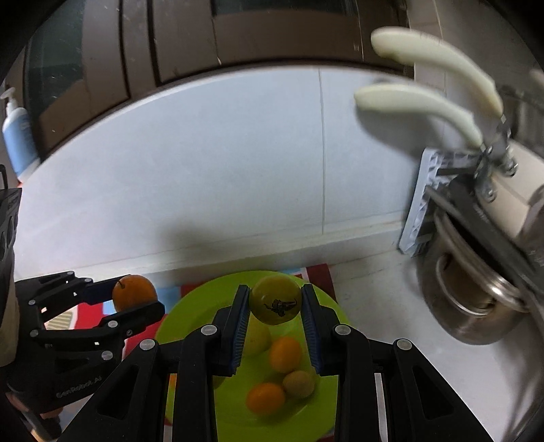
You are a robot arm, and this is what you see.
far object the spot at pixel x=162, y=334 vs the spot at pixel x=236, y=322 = the spot at pixel x=162, y=334
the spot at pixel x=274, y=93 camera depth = 16.0 centimetres
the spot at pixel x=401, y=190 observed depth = 24.6 centimetres
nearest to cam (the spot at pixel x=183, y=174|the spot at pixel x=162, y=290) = the spot at pixel x=183, y=174
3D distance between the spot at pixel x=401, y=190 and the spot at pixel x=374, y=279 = 12.8 centimetres
